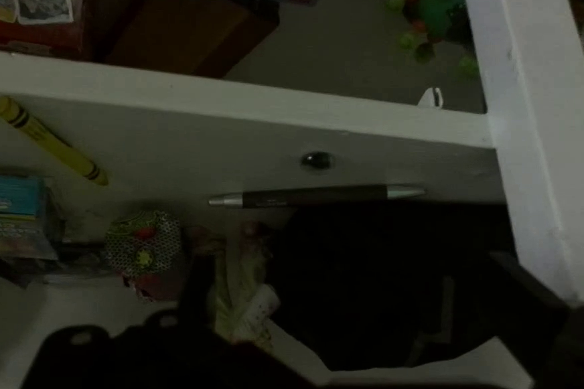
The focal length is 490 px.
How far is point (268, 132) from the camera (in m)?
0.24
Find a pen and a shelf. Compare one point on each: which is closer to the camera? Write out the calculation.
Pen: at (317, 197), depth ≈ 30.6 cm
Shelf: at (201, 143), depth ≈ 25.4 cm
Compare the depths: 25.4 < 30.6
Closer: shelf
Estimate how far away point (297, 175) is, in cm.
29.1
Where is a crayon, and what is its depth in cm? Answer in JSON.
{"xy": [51, 140], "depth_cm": 23.7}
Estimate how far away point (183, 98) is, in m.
0.23
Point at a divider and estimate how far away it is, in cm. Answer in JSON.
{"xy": [537, 140], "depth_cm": 23.3}
